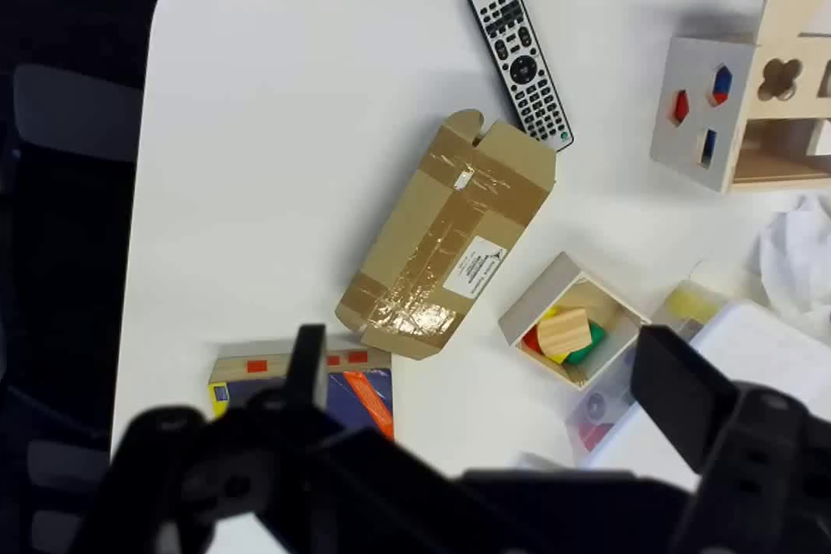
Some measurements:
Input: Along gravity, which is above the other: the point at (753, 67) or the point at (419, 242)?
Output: The one that's higher is the point at (753, 67).
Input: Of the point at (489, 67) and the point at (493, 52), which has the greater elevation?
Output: The one that's higher is the point at (493, 52).
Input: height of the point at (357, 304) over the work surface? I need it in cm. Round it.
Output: Relative to the work surface, the height of the point at (357, 304) is 6 cm.
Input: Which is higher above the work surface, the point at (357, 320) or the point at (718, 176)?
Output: The one that's higher is the point at (718, 176).
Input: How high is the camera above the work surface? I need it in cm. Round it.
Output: The lens's height over the work surface is 67 cm.
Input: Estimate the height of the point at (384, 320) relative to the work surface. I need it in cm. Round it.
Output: Relative to the work surface, the height of the point at (384, 320) is 6 cm.
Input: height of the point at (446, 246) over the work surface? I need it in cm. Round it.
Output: Measured up from the work surface, the point at (446, 246) is at 6 cm.
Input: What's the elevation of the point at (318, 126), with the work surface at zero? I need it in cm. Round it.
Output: The point at (318, 126) is 0 cm above the work surface.
